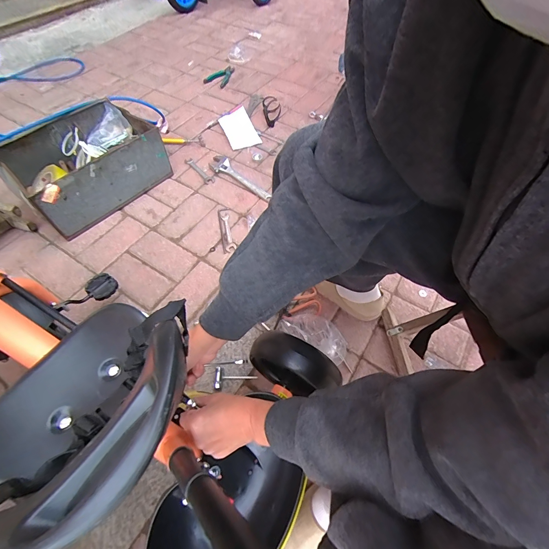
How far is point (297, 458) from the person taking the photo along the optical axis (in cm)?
32.2

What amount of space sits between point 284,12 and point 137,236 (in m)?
1.665

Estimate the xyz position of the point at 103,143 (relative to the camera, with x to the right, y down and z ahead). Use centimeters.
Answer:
(-53.6, -40.9, 92.7)

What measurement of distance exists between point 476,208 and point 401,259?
188mm

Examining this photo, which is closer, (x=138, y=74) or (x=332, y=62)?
(x=138, y=74)

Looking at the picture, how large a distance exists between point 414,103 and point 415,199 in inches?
4.98

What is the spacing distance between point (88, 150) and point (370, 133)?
832 millimetres

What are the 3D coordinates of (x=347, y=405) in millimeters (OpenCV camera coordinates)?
(76, 136, 306)

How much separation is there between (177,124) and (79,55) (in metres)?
0.627

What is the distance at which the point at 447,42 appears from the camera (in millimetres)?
164

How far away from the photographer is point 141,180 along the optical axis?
0.901 m

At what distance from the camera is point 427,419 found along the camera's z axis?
0.232 metres

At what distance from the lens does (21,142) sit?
0.785 metres

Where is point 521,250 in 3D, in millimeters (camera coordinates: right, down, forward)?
(145, -14, 174)

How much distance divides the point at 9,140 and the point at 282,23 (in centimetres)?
155.2

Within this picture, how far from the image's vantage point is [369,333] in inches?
28.41

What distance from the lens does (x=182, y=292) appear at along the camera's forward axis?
77.1 centimetres

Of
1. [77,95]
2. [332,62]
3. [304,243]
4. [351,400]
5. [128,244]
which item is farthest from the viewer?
[332,62]

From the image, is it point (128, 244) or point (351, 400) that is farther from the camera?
point (128, 244)

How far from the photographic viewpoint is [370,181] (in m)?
0.281

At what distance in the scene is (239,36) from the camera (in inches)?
58.41

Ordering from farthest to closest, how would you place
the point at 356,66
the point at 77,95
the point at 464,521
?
the point at 77,95
the point at 356,66
the point at 464,521
